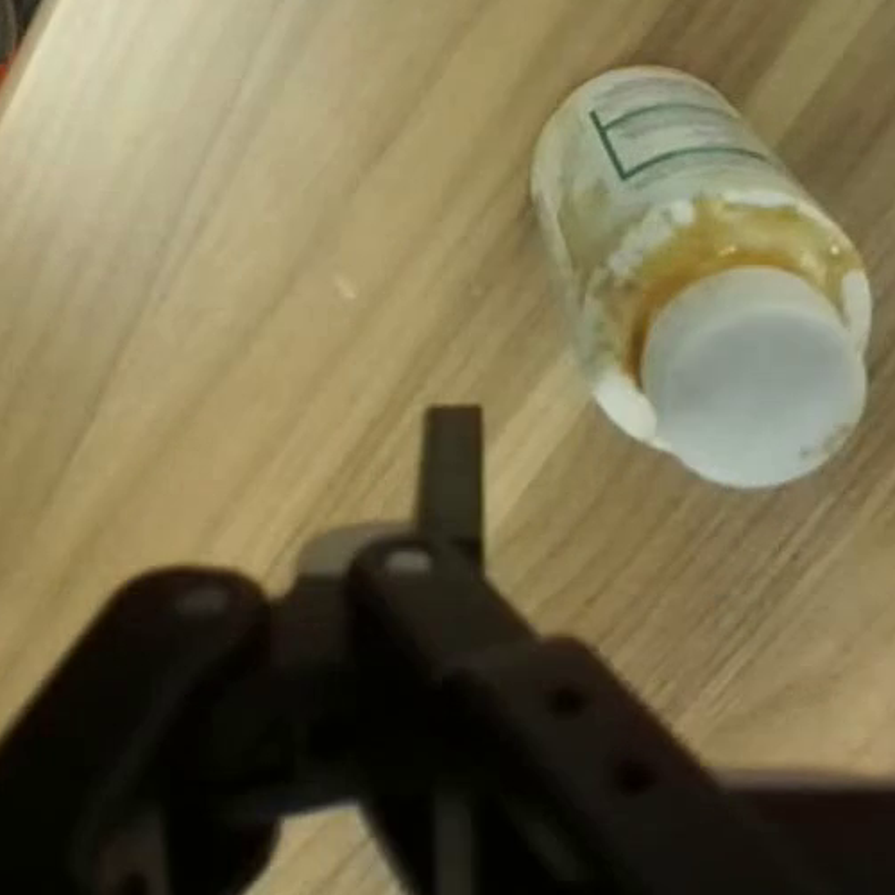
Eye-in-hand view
In this image, the depth of the cap is roughly 163 mm.
The cap is approximately 28 mm in width.
